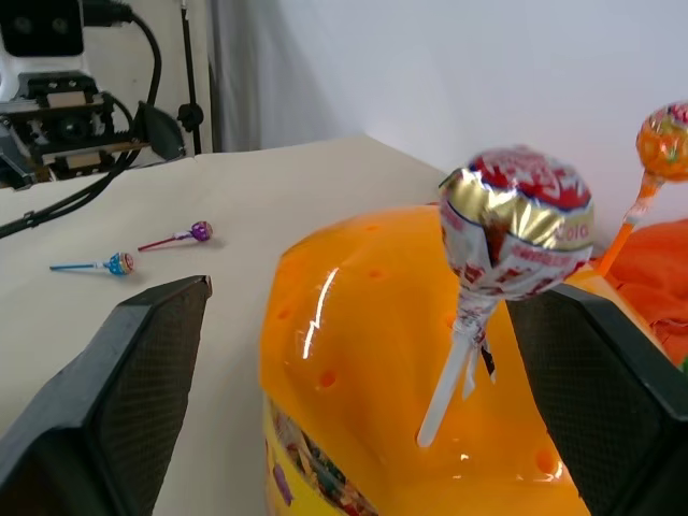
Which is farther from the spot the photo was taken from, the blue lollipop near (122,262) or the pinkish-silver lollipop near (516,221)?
The blue lollipop
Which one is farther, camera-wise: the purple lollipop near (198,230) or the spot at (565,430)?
The purple lollipop near (198,230)
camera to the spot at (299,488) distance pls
About 5.8 inches
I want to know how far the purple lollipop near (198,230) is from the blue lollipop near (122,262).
About 3.6 inches
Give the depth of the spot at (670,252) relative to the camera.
About 17.5 inches
